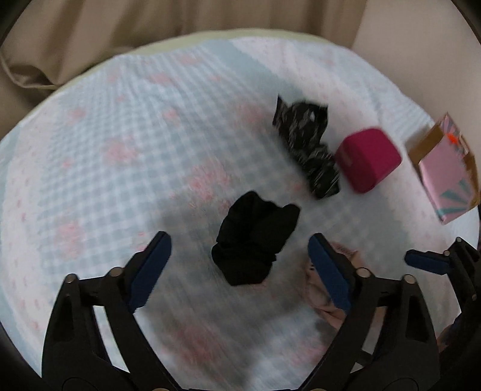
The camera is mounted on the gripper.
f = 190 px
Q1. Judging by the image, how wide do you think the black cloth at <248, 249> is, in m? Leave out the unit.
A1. 0.053

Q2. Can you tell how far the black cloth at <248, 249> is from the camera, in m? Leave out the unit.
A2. 0.144

